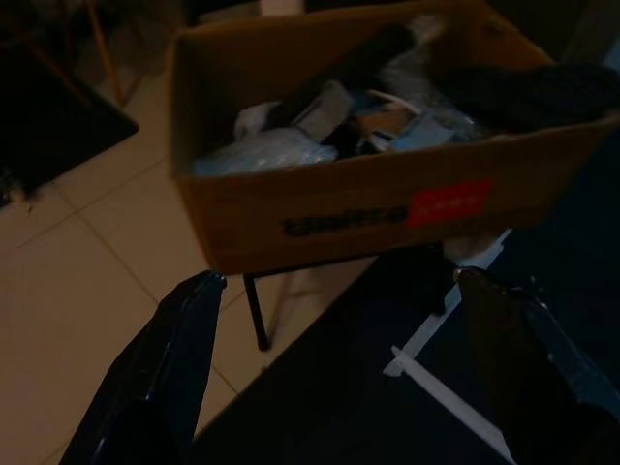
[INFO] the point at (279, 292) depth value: 0.954 m.
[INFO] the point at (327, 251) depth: 0.512 m.
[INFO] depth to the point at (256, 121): 0.591 m.
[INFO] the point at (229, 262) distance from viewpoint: 0.493 m.
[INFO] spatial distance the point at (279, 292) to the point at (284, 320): 0.073 m.
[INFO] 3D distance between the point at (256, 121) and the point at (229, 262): 0.225 m.
